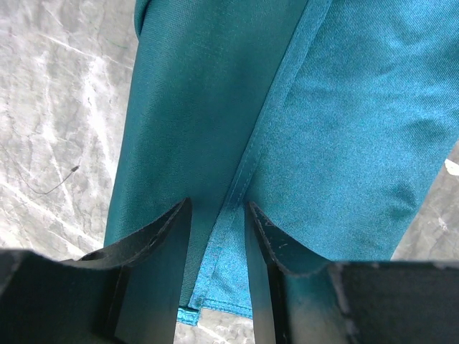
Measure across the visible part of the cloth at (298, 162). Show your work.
True size ≈ 17.3 cm
Opposite edges: (119, 162), (442, 162)
Size in pixels = 442 - 119 = 323 px
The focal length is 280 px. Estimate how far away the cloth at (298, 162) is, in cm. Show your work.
Depth = focal length * true size / size in pixels = 280 * 17.3 / 323 = 15.0 cm
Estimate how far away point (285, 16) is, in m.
0.12
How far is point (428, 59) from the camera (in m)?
0.13
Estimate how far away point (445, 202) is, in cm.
16.1
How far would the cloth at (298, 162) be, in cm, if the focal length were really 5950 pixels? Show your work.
Depth = focal length * true size / size in pixels = 5950 * 17.3 / 323 = 318.7 cm
